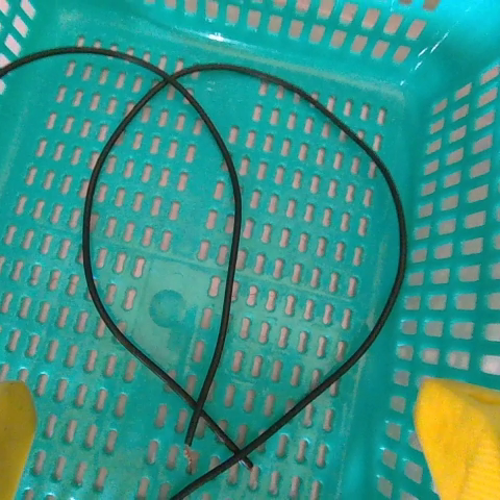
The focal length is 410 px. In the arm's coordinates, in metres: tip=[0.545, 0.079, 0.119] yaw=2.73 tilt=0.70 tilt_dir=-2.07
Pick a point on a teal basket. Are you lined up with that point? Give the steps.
Teal basket: pixel (442, 82)
Going straight down, the gripper lands at: (210, 379)
Error right in the image ≈ 0.110 m
Error up in the image ≈ 0.132 m
Image right, in the arm's axes = (cos(yaw), sin(yaw)) = (cos(2.73), sin(2.73)) = (-0.916, 0.400)
Image up, in the arm's axes = (-sin(yaw), cos(yaw)) = (-0.400, -0.916)
Move = error right × image right + error up × image up = 0.110 × (-0.916, 0.400) + 0.132 × (-0.400, -0.916) = (-0.154, -0.077) m
Target = tip + move = (0.545, 0.079) + (-0.154, -0.077) = (0.391, 0.002) m
Length of the move = √((-0.154)² + (-0.077)²) = 0.172 m
Lined up (within 0.02 m)? 0.172 ≥ 0.02, so no
